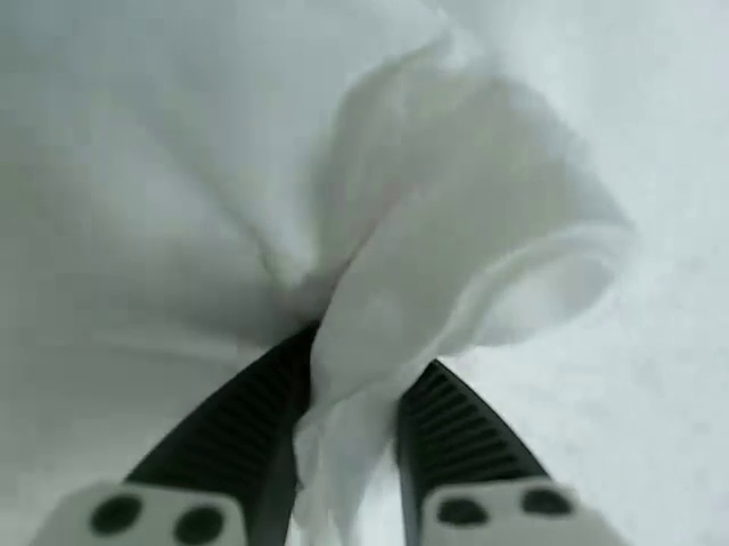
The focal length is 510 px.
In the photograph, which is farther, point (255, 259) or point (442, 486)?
point (255, 259)

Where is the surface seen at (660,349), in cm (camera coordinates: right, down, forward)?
(6.8, 1.8, 12.2)

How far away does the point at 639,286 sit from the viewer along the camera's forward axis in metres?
0.115

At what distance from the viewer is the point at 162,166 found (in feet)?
0.333

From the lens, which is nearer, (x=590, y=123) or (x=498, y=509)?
(x=498, y=509)

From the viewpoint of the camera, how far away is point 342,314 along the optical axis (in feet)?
0.379

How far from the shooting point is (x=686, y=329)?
0.391 feet

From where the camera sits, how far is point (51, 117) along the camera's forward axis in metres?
0.097

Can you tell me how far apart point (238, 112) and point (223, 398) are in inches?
2.19

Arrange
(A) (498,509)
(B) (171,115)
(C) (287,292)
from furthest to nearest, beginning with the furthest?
(C) (287,292)
(B) (171,115)
(A) (498,509)

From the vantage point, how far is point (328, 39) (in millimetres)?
93

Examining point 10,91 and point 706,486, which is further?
point 706,486

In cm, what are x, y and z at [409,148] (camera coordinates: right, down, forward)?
(0.7, -2.6, 10.5)

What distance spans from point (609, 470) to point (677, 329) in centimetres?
4.7

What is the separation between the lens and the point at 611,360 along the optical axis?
0.410 ft

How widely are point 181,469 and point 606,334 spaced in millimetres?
96

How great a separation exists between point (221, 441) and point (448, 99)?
0.252 ft

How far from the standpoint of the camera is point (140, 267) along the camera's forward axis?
0.113 m

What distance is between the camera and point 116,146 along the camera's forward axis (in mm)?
99

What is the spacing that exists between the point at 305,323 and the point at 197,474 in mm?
47

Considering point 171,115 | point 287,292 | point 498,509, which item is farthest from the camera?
point 287,292

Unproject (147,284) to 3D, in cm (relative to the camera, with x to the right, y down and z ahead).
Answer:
(-5.1, 0.3, 11.6)

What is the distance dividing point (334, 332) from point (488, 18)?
0.070 meters
